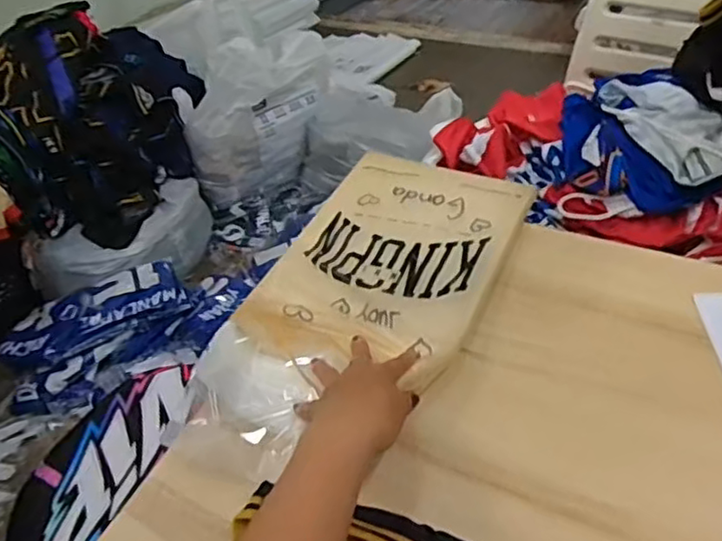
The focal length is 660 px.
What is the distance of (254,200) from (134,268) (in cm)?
44.9

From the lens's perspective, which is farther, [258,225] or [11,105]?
[258,225]

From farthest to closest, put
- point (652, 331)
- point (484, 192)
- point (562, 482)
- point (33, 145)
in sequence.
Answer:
point (33, 145)
point (484, 192)
point (652, 331)
point (562, 482)

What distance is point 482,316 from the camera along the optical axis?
0.65 metres

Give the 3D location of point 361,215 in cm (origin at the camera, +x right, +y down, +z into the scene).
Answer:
(0.1, -6.4, 76.5)

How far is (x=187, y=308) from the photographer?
158.8 centimetres

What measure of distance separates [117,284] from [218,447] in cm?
116.8

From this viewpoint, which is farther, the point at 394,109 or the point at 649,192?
the point at 394,109

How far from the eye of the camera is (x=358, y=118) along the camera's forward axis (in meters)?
1.90

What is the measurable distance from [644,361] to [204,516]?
0.41m

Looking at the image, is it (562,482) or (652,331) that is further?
(652,331)

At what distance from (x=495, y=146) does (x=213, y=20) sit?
62.84 inches

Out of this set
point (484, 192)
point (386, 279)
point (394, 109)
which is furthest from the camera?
point (394, 109)

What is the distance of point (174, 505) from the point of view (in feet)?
1.79

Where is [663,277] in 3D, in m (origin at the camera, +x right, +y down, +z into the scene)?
(0.297, 0.007, 0.648)

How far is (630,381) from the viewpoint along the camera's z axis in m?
0.58

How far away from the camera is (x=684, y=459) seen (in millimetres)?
525

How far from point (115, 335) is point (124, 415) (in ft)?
2.30

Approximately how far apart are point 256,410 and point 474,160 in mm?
482

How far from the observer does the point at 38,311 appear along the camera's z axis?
1.60m

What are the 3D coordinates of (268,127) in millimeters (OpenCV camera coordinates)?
(-273, -422, 1950)

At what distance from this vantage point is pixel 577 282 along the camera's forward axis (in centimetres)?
66.5

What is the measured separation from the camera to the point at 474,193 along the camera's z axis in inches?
30.36
